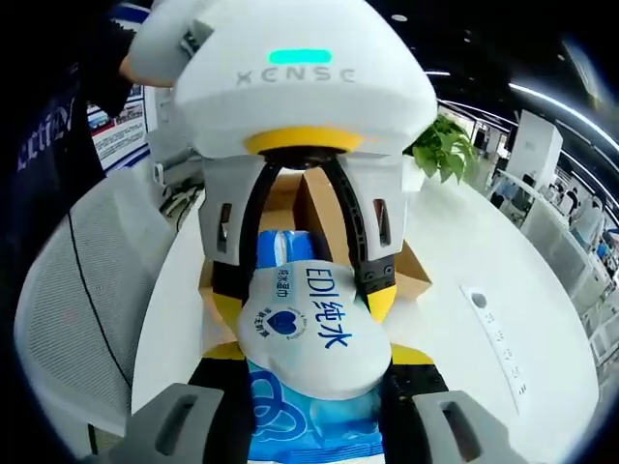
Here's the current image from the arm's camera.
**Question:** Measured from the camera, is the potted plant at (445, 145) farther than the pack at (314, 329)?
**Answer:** yes

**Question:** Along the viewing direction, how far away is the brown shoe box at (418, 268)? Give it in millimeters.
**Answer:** 297 mm

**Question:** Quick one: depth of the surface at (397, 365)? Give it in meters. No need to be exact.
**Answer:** 0.08 m

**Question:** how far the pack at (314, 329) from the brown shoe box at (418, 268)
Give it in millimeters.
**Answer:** 262 mm

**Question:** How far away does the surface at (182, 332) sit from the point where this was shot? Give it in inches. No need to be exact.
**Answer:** 9 in

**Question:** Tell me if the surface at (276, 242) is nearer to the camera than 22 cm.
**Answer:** no

